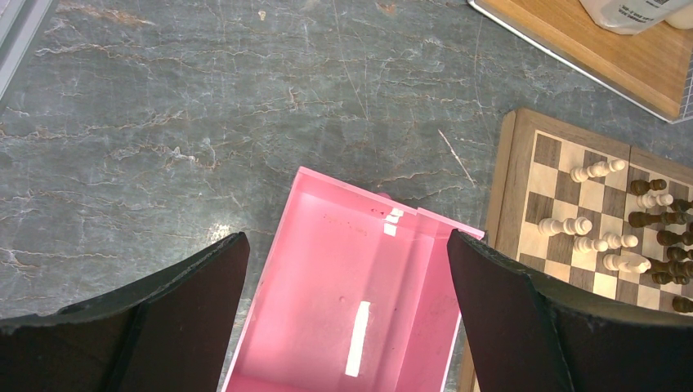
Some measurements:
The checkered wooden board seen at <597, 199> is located 334 millimeters from the end effector's fingertips.
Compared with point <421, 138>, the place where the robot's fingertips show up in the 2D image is lower.
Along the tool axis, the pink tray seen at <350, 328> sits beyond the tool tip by 26 millimeters.
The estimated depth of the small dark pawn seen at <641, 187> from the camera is 373 millimeters.
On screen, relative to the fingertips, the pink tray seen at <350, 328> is lower.
